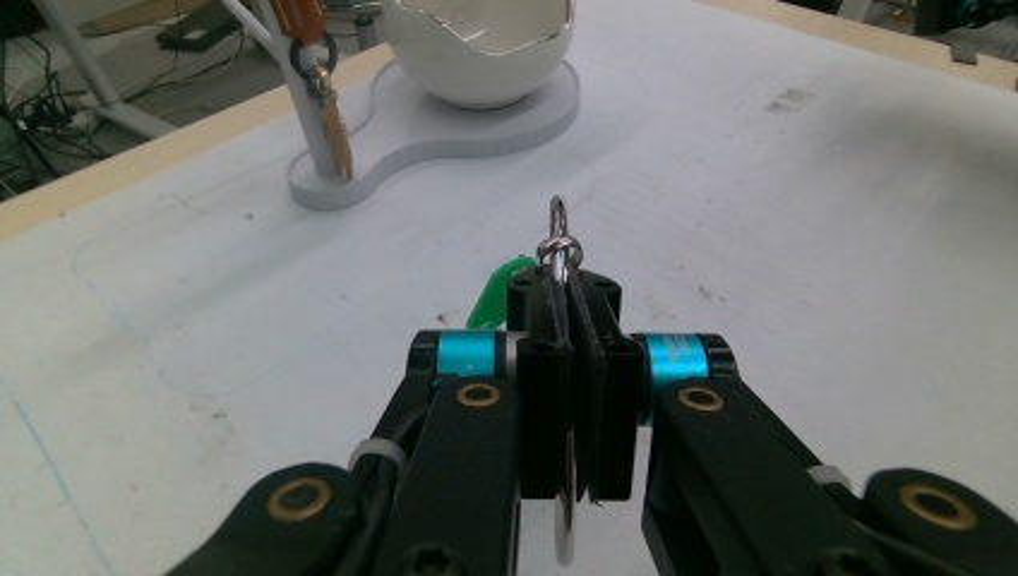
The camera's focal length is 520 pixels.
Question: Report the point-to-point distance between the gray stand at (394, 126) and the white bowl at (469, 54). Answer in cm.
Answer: 7.9 centimetres

